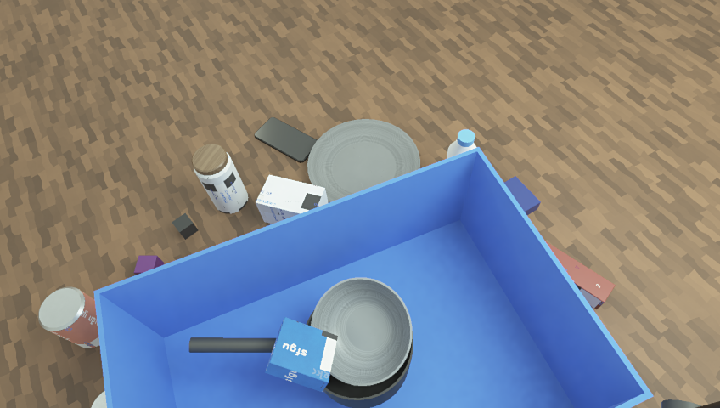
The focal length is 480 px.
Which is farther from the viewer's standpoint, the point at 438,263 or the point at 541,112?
the point at 541,112

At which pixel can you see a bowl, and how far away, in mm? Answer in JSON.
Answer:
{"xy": [365, 330], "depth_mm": 763}

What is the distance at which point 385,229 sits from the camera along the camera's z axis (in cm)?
83.9

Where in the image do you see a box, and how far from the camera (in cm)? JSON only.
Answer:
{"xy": [288, 199], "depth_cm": 89.0}

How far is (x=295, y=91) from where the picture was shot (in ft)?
3.74

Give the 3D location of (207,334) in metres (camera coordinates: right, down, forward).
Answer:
(-0.269, 0.230, 0.837)

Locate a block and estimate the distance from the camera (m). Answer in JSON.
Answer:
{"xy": [185, 226], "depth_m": 0.923}

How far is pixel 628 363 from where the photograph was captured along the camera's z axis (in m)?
0.57

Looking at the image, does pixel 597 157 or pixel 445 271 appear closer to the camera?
pixel 445 271

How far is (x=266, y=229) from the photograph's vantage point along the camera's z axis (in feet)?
2.27

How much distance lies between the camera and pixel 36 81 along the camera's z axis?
120.9 cm

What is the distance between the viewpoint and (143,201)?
99.8cm

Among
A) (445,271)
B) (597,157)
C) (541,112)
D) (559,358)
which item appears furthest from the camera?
(541,112)

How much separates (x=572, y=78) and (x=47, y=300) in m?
1.15

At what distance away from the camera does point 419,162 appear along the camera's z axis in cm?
98.1

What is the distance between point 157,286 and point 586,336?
1.979 ft

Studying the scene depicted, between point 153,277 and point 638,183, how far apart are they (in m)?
0.91

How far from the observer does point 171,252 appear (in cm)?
93.0

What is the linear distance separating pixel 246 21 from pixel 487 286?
37.01 inches

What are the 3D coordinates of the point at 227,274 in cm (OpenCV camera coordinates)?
(-20.8, 11.0, 74.7)

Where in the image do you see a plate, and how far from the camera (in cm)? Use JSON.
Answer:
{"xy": [360, 157], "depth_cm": 102.0}
